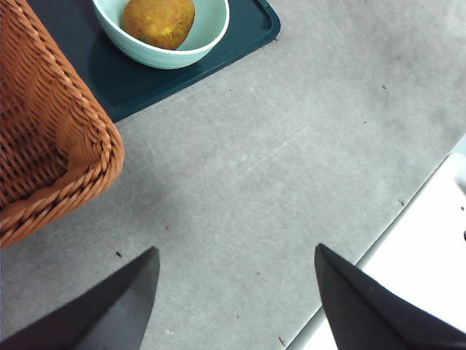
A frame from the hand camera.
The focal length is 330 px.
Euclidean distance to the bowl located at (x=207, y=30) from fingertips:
26 centimetres.
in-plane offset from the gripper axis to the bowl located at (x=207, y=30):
Left 3 centimetres, up 9 centimetres.
